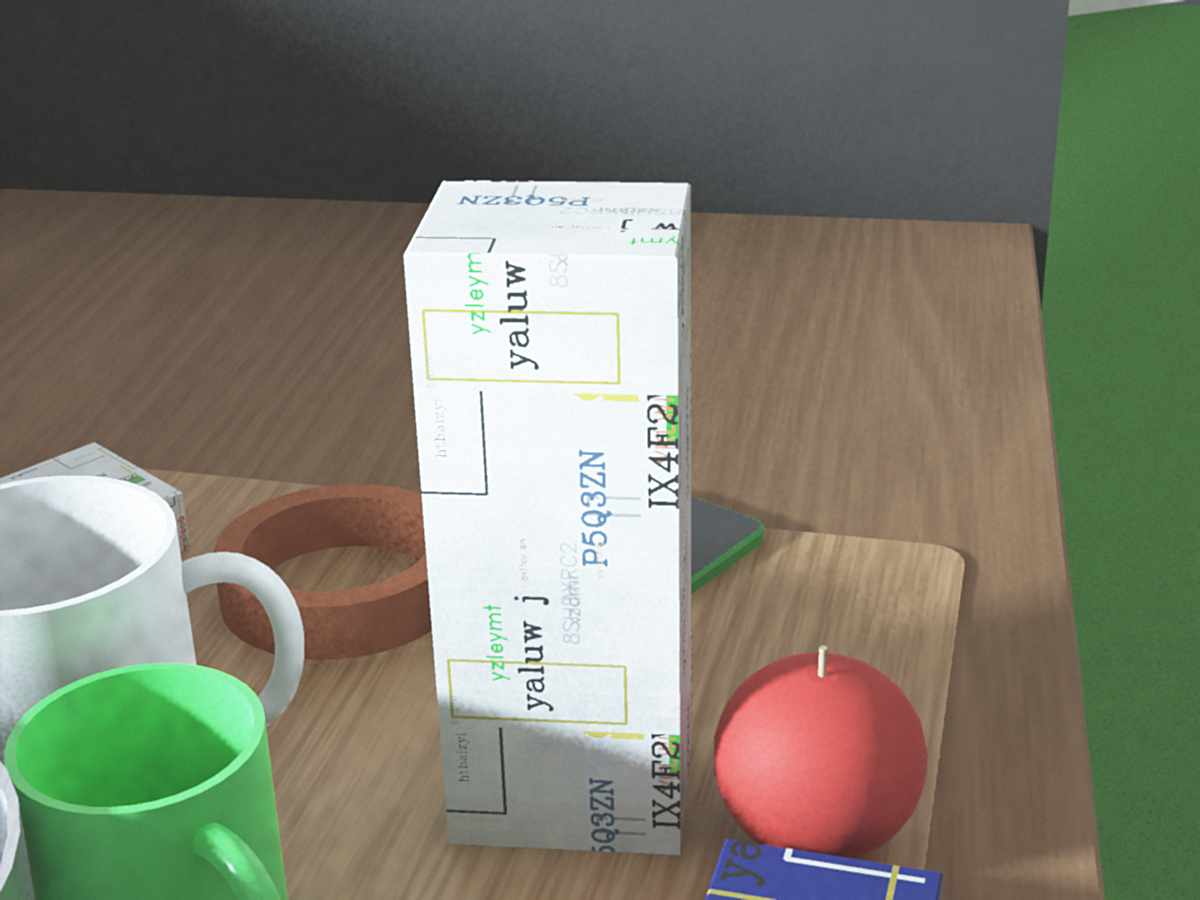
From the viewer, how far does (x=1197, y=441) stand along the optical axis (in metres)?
2.65

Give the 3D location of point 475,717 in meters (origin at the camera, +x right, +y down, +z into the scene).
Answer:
(-0.040, 0.086, 0.604)

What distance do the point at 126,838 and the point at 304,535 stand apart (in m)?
0.29

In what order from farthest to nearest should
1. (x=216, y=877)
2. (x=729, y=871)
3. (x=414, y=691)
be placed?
(x=414, y=691), (x=729, y=871), (x=216, y=877)

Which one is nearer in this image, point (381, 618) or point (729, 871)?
point (729, 871)

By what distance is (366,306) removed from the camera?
1.05 meters

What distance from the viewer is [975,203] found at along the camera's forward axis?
1141 mm

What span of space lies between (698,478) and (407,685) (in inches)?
8.01

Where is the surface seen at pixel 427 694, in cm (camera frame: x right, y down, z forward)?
(-6.5, 9.2, 70.8)

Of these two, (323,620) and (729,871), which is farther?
(323,620)

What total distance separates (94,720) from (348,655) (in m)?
0.17

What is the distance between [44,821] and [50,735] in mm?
47

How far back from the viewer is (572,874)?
2.016 ft

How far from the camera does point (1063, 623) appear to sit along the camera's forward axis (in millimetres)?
746

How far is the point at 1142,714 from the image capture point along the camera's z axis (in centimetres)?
207.5

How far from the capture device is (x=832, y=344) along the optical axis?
990 mm

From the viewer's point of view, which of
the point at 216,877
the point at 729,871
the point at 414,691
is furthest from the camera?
the point at 414,691

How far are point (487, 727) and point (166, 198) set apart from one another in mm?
708

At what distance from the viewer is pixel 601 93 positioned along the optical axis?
3.766 ft

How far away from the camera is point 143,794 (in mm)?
593

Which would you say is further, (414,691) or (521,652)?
(414,691)

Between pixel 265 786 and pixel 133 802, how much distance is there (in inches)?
2.71

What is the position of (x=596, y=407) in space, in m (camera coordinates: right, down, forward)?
(-0.001, -0.012, 0.549)
